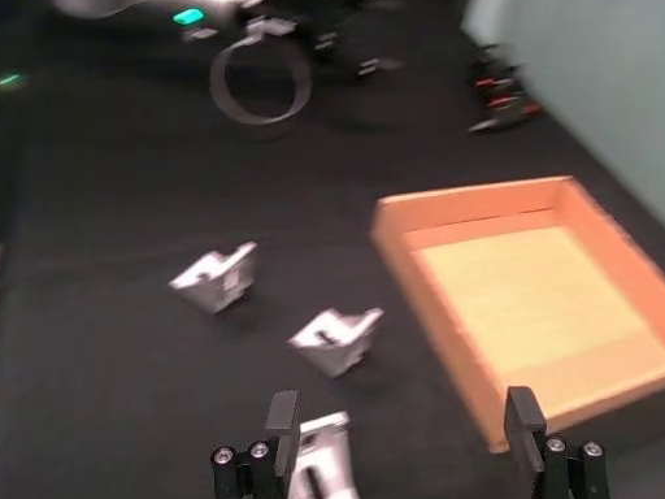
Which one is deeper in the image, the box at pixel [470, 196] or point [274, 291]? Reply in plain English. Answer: The box at pixel [470, 196] lies farther out.
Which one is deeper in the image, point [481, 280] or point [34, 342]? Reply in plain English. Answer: Point [481, 280] lies farther out.
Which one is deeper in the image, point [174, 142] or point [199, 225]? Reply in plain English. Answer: Point [174, 142] lies farther out.
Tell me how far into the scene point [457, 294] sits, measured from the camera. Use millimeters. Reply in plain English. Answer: That's 401 millimeters.
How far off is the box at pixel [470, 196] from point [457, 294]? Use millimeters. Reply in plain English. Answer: 93 millimeters or so.
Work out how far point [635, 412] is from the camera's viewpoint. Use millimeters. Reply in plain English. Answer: It's about 357 millimeters away.
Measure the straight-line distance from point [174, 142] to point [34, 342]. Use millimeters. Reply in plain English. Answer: Somewhere around 216 millimeters.
